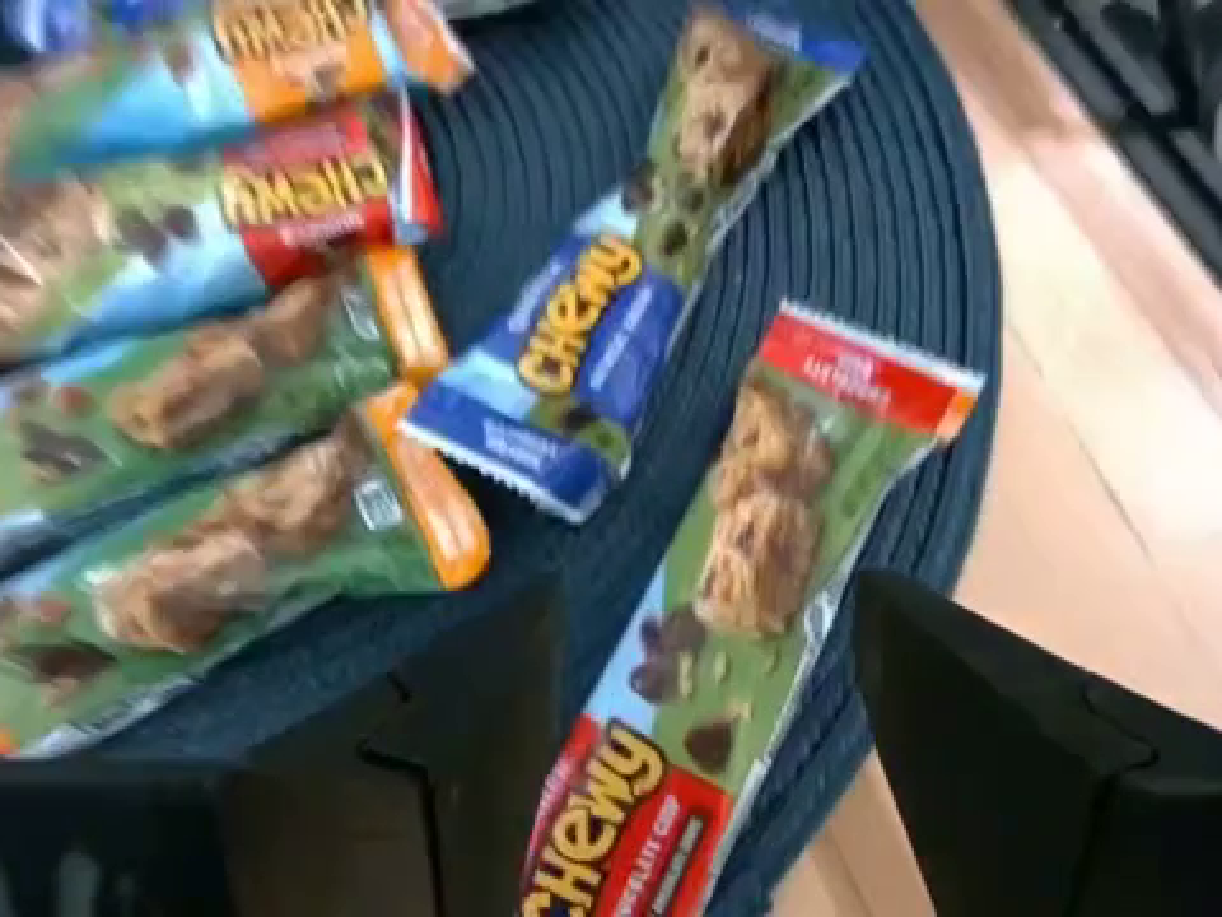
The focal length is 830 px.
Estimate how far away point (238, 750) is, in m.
0.149
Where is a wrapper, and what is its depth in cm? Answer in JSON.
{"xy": [849, 408], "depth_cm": 16.1}
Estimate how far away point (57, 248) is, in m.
0.164
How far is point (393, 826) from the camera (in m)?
0.052
